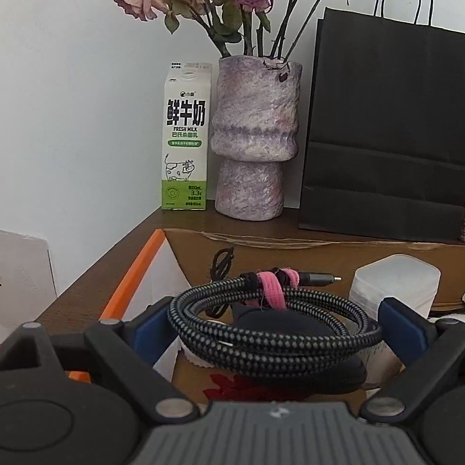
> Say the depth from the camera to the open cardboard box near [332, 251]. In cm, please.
31.9 cm
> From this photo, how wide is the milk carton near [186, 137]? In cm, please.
7.2 cm
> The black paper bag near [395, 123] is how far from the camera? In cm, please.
49.2 cm
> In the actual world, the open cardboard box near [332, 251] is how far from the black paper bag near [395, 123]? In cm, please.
26.6 cm
